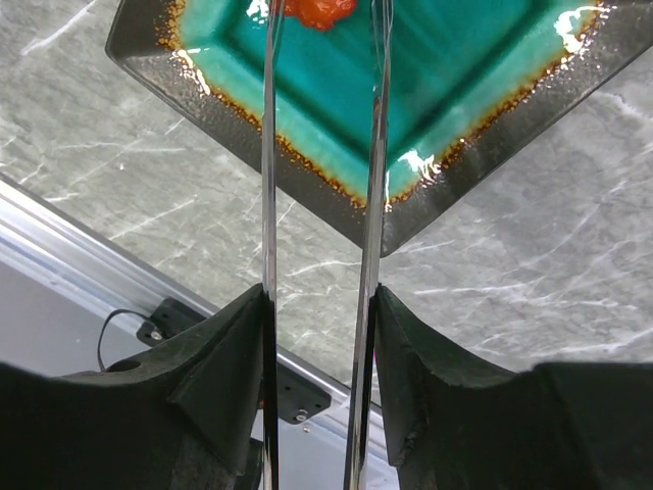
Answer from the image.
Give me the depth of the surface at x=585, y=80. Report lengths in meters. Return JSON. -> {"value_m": 0.194}
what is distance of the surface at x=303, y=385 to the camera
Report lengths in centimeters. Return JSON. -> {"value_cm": 40.7}
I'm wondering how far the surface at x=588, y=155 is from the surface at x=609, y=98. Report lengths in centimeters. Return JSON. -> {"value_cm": 3.4}
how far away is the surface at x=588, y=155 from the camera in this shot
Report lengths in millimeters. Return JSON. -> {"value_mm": 242}
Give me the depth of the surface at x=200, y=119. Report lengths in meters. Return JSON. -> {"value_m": 0.235}
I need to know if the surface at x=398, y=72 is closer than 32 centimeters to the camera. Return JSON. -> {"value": true}
